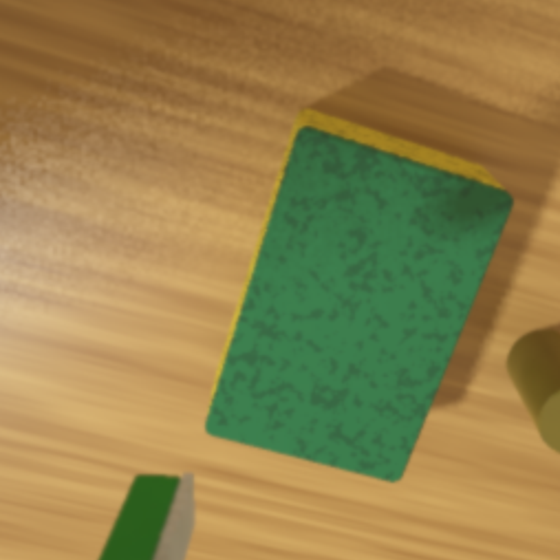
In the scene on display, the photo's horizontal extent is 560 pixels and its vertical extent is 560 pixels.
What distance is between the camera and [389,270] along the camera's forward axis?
0.771 ft

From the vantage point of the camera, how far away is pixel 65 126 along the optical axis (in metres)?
0.26

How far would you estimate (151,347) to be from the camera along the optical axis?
0.29m

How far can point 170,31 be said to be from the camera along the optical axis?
0.828 ft

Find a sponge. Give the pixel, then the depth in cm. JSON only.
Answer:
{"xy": [353, 296], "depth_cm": 23.8}

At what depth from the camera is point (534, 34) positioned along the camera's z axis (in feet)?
0.82

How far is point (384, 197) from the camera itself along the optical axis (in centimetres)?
22.7
